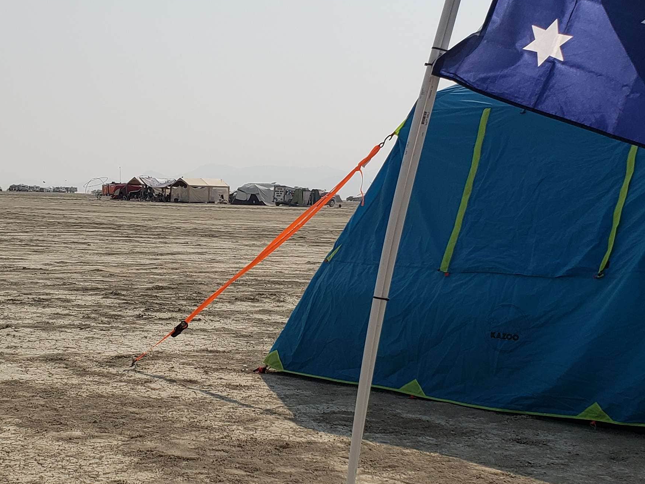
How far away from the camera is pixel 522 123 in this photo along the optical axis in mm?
9404

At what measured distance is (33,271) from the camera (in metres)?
18.8

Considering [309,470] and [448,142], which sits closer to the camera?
[309,470]

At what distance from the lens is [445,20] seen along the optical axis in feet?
14.8

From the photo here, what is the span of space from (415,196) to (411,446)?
2734 millimetres

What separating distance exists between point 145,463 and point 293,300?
9427 millimetres

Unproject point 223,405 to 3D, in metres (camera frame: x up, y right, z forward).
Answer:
(-1.31, -0.80, 8.50)

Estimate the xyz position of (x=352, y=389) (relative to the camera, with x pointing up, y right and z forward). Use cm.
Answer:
(-130, 25, 951)

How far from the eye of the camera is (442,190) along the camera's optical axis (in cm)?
959

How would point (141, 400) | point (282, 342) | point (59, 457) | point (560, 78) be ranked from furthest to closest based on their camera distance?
point (282, 342), point (141, 400), point (59, 457), point (560, 78)

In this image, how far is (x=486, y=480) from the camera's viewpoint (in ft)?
22.5

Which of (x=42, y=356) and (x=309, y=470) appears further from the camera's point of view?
(x=42, y=356)

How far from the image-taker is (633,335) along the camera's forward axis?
841 cm

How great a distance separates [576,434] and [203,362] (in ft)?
12.3

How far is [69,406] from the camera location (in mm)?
8111

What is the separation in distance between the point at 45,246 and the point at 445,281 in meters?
18.0

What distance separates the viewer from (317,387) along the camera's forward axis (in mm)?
9511

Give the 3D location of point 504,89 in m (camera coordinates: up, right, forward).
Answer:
(0.61, 0.72, 4.43)

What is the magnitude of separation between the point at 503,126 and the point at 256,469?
414 centimetres

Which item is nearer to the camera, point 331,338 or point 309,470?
point 309,470

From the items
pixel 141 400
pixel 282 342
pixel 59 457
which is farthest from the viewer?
pixel 282 342

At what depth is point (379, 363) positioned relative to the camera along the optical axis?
9.35 metres

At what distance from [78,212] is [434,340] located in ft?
142
